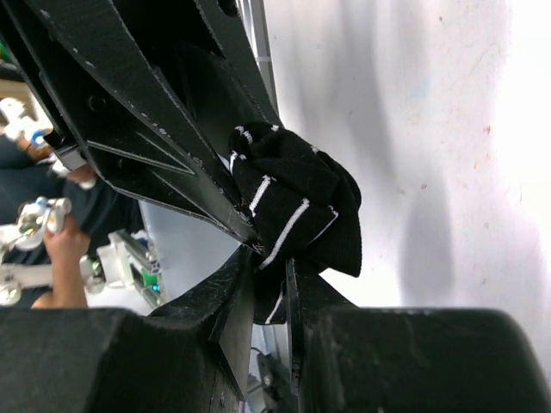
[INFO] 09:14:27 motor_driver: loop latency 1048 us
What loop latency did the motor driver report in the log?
The log reports a loop latency of 1048 us.
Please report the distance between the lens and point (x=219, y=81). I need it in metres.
0.124 m
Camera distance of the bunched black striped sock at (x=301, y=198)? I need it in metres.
0.110 m
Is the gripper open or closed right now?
Closed on some dark fabric
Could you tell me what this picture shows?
A black gripper is holding a bunched piece of black fabric with white stripes beside a speckled white surface, with a blurry person and white robotic equipment in the background.
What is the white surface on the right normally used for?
It looks like a tabletop, which is normally used for putting things on while you work.
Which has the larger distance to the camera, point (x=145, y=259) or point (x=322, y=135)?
Point (x=145, y=259)
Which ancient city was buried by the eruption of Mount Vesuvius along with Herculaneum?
Pompeii was buried along with Herculaneum in 79 AD.
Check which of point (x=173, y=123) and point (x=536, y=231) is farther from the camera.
Point (x=536, y=231)
